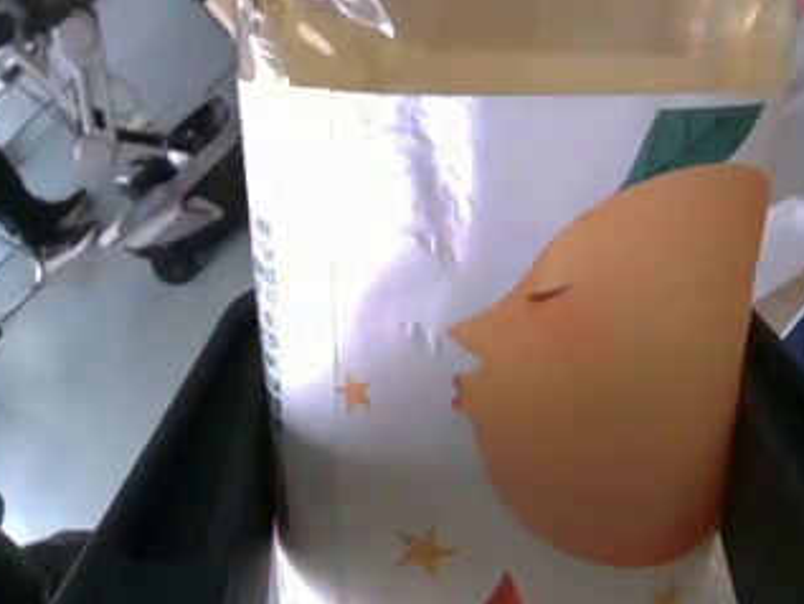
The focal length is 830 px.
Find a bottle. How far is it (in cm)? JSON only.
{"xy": [521, 49], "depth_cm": 7.9}
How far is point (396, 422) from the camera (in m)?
0.092
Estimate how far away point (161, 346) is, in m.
2.324
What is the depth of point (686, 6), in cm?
8.0
